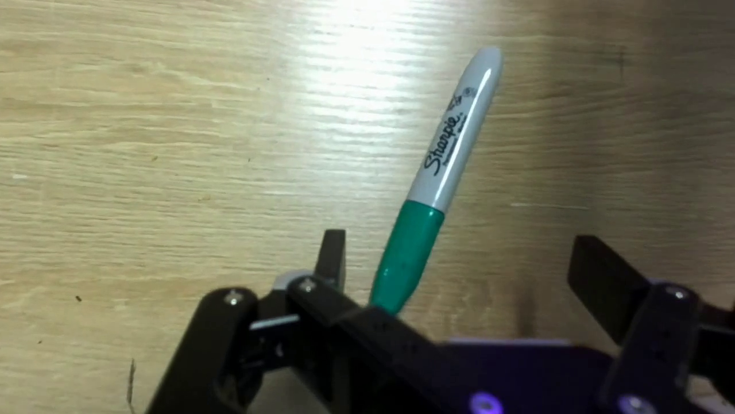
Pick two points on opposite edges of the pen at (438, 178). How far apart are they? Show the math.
True size ≈ 1.9 cm
Endpoints: (418, 170), (456, 186)
Apparent size = √((456 − 418)² + (186 − 170)²) = 41 px
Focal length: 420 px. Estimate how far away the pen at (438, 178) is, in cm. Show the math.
Depth = focal length × true size ÷ apparent size = 420 × 1.9 ÷ 41 = 19.5 cm
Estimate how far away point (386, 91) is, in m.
0.212
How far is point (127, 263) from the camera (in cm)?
19.5
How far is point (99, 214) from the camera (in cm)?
19.6
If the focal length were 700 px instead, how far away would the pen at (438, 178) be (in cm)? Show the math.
Depth = focal length × true size ÷ apparent size = 700 × 1.9 ÷ 41 = 32.4 cm
